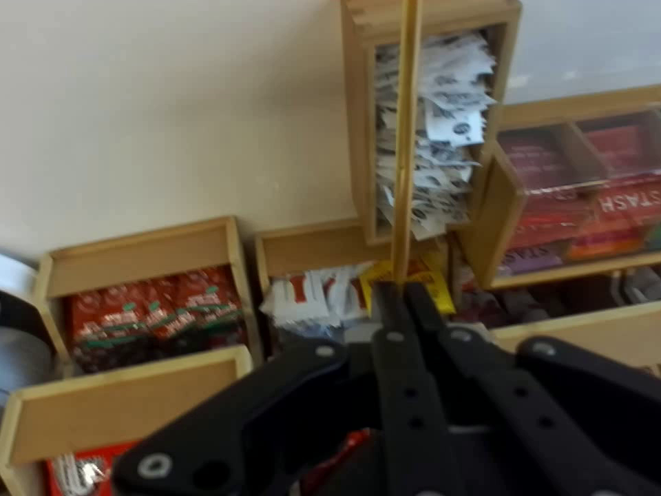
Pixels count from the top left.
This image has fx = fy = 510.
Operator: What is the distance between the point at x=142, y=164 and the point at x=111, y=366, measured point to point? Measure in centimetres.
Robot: About 17.1 centimetres.
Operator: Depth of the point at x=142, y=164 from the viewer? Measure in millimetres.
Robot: About 379 millimetres.
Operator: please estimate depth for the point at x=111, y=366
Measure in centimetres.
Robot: About 41.3 centimetres.
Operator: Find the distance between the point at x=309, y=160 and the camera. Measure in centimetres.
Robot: About 40.5 centimetres.
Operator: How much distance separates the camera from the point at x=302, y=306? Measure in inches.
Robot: About 16.3 inches.
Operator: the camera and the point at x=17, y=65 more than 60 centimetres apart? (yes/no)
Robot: No.
